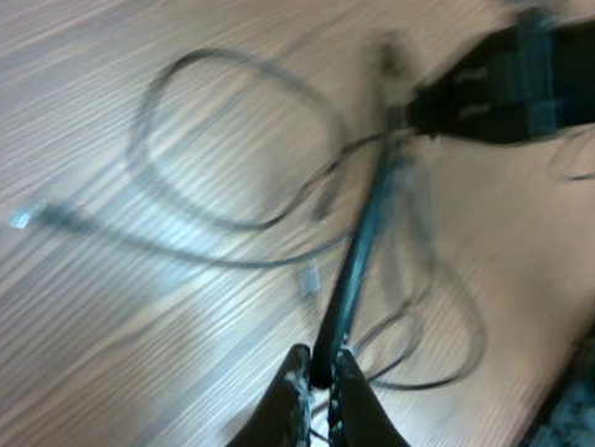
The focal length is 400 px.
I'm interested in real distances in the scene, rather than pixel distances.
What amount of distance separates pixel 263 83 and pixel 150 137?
116 millimetres

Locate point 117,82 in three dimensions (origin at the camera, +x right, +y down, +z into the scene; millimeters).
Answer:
(-148, -116, 342)

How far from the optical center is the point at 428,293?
1.360 ft

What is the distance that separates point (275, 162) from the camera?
37.8cm

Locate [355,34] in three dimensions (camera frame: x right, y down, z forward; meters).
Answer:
(0.063, -0.204, 0.430)

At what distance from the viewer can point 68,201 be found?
317 mm

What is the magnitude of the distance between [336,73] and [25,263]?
0.32m

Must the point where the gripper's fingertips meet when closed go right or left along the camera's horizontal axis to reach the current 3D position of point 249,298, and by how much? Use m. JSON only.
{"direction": "left", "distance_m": 0.047}

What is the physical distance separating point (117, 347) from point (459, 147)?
1.310 ft

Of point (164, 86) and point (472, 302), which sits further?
point (472, 302)

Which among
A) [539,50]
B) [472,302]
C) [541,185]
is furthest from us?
[541,185]

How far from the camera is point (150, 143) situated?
0.34 m

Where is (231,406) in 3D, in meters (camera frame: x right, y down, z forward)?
(-0.054, 0.150, 0.334)

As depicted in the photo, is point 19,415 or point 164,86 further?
point 164,86

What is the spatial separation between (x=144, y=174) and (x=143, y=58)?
101 mm

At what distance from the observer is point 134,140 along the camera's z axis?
34.0 cm

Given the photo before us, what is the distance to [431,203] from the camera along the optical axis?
1.418 feet

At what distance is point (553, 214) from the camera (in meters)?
0.50

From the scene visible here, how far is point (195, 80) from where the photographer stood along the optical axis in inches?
14.32

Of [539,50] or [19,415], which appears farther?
[19,415]

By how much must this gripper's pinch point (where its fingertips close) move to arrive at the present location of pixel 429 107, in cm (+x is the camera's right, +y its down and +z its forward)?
(8.5, -11.4, 17.6)

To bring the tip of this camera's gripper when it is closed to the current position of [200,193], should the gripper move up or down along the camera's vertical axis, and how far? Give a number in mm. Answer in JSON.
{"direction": "up", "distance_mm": 60}

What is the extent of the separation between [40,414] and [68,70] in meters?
0.26

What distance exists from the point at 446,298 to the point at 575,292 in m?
0.21

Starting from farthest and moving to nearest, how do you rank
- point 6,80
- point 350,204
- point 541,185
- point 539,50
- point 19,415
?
point 541,185
point 350,204
point 6,80
point 19,415
point 539,50

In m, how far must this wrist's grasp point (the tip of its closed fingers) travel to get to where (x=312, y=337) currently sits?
0.28

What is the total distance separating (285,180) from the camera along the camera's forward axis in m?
0.38
